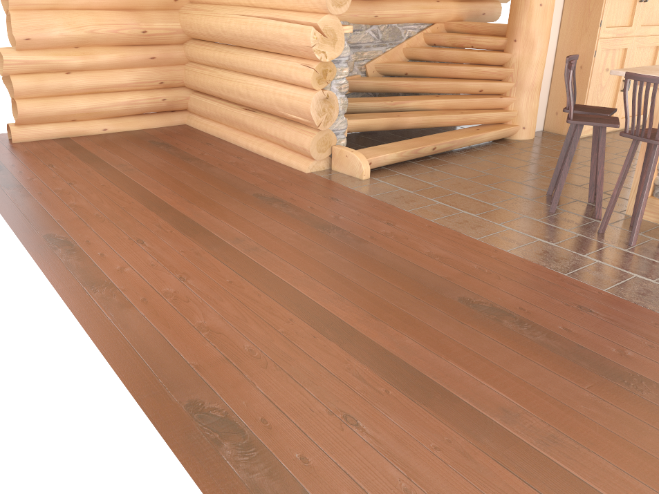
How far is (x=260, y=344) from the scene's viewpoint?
11.4 ft

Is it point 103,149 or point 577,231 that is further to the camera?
point 103,149

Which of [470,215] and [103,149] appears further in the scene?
[103,149]

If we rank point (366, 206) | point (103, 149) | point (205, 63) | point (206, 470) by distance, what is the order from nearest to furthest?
1. point (206, 470)
2. point (366, 206)
3. point (103, 149)
4. point (205, 63)

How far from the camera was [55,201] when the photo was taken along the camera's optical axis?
5667 mm

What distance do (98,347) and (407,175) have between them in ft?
13.7

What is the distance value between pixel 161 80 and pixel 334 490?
23.9 feet

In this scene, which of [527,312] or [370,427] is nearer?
[370,427]

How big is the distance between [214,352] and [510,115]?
6.24m

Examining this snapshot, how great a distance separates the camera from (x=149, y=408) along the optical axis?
2.93 meters

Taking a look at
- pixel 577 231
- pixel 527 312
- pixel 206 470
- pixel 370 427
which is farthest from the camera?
pixel 577 231

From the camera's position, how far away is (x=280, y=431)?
9.19 ft

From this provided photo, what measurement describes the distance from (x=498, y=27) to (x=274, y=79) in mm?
3367

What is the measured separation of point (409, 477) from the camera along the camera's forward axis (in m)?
2.56

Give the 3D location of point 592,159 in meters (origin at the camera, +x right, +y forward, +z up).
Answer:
(2.50, 5.89, 0.84)

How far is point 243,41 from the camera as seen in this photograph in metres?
7.21

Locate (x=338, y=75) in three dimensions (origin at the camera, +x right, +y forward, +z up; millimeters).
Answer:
(95, 6576, 1834)

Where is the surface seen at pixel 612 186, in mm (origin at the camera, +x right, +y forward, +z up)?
(2971, 6493, 632)

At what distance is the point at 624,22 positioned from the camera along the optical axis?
332 inches

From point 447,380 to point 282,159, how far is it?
4.34m

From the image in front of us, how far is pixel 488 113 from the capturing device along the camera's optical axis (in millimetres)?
8064

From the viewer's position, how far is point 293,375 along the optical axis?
321cm

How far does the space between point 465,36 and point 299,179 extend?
12.0 feet
